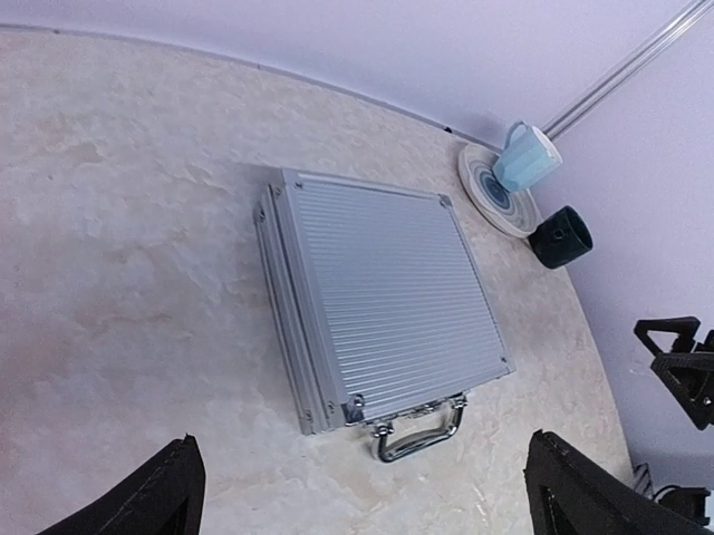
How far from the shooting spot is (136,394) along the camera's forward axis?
0.23 meters

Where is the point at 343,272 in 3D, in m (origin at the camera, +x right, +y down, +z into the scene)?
(-0.011, 0.003, 0.296)

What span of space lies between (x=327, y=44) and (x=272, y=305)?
39.2 cm

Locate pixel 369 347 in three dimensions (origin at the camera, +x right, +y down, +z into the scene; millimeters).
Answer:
(8, 56, 276)

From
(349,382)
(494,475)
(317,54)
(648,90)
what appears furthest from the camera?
(648,90)

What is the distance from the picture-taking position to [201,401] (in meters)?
0.25

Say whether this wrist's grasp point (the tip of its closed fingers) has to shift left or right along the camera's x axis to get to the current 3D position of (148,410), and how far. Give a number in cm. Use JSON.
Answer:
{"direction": "left", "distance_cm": 14.2}

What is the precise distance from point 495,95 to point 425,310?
536 millimetres

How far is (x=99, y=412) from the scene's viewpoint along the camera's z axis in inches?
8.14

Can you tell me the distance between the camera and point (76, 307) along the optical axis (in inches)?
8.96

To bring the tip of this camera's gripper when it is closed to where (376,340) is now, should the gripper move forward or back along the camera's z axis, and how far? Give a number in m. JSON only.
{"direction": "forward", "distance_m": 0.188}

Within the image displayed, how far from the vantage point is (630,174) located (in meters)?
0.65

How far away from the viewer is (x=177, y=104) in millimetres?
362

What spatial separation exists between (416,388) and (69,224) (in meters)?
0.30

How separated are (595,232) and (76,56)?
91.1cm

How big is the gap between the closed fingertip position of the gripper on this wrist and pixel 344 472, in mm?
218

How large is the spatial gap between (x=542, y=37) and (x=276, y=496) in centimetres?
73.5

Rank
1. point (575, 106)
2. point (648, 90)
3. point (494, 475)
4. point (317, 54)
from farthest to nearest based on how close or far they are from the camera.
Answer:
point (575, 106)
point (648, 90)
point (317, 54)
point (494, 475)

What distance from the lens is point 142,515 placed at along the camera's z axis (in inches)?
2.47

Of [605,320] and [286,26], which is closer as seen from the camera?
[286,26]

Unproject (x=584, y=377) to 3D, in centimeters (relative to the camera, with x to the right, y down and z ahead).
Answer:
(36.9, 17.8, 55.6)

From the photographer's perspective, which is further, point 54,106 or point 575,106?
point 575,106

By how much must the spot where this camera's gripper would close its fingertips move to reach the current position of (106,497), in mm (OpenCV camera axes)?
(-53, -3, -34)

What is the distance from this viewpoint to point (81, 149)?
0.28m

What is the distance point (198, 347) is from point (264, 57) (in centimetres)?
41.7

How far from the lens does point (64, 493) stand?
0.550 feet

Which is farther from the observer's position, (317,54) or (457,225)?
(317,54)
